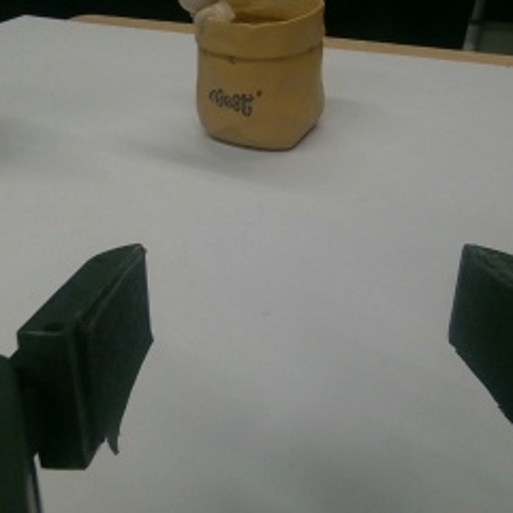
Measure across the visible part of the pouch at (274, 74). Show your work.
True size ≈ 7.3 cm
Endpoints: (199, 74), (319, 74)
Apparent size = 319 − 199 = 120 px
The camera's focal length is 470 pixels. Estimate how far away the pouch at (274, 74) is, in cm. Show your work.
Distance from the camera = focal length × true size ÷ apparent size = 470 × 7.3 ÷ 120 = 28.6 cm
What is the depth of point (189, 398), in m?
0.168
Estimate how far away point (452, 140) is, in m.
0.296
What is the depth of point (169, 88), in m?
0.396
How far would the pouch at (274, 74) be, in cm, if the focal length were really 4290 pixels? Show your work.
Distance from the camera = focal length × true size ÷ apparent size = 4290 × 7.3 ÷ 120 = 261.0 cm
